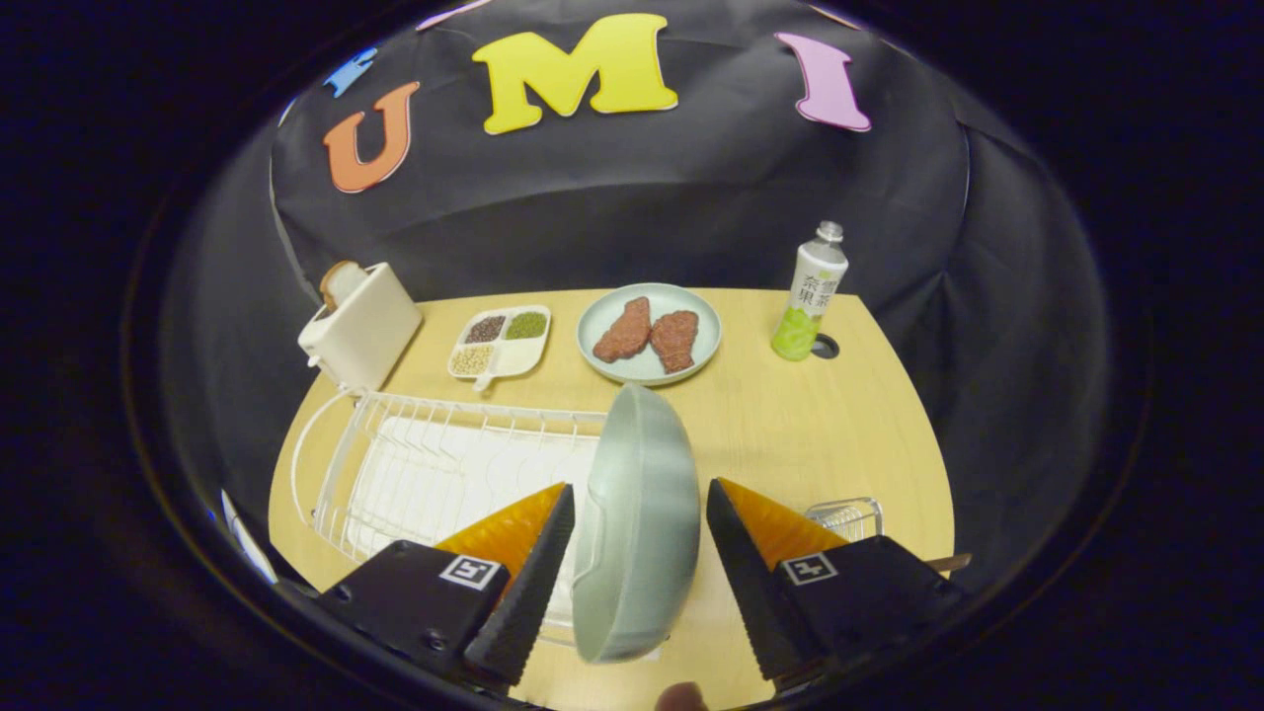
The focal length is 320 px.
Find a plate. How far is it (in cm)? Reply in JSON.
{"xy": [638, 368], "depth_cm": 44.2}
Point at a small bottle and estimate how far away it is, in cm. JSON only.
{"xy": [823, 260], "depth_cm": 29.7}
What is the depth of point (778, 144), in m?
0.400
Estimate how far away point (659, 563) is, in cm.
9.2
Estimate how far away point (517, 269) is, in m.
0.642
